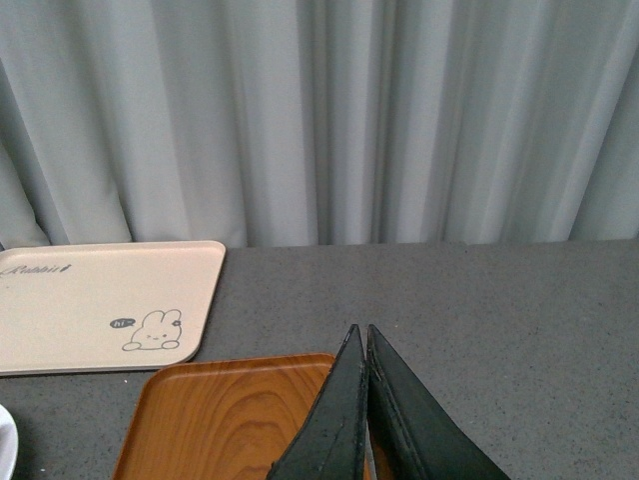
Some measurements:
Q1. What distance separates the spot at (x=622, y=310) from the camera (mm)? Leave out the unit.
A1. 537

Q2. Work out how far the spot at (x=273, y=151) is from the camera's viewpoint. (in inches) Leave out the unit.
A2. 24.0

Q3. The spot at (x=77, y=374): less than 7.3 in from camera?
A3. Nope.

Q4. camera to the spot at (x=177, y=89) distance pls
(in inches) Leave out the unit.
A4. 21.2

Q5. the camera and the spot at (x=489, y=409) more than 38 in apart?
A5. Nope.

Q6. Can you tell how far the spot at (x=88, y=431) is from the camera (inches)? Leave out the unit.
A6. 15.4

